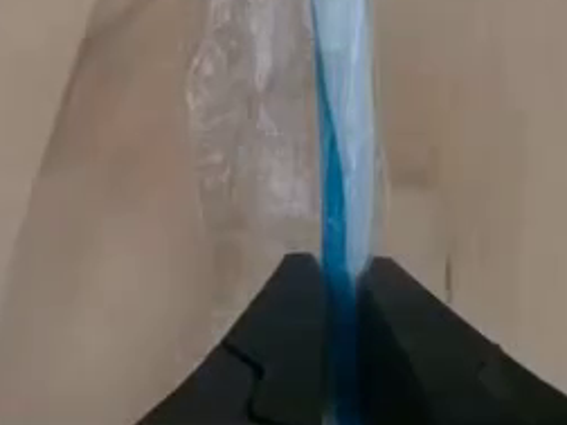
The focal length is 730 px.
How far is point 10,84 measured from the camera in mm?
176

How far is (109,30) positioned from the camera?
182 millimetres

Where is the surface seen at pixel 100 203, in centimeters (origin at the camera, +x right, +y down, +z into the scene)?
(-4.2, -0.2, 16.9)

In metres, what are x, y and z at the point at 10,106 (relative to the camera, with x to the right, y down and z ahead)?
(-0.066, -0.026, 0.175)

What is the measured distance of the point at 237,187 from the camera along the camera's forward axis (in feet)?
0.563

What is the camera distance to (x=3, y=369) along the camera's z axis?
157 mm

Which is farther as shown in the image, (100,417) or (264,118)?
(264,118)

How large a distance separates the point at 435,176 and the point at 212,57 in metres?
0.062

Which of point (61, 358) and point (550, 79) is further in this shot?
point (550, 79)

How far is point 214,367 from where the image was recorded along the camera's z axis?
0.234 ft

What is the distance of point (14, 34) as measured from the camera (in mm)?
180

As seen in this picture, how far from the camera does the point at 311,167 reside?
17.4cm

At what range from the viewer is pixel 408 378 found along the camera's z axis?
0.073 meters

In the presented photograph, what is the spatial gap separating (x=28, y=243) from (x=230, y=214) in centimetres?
4.6

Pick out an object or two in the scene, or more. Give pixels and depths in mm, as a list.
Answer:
- wrapped toothbrush [336, 178]: 109 mm

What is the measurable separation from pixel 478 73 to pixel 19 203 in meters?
0.116

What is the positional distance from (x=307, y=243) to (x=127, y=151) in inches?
1.88

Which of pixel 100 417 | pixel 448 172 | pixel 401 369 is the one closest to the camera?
pixel 401 369
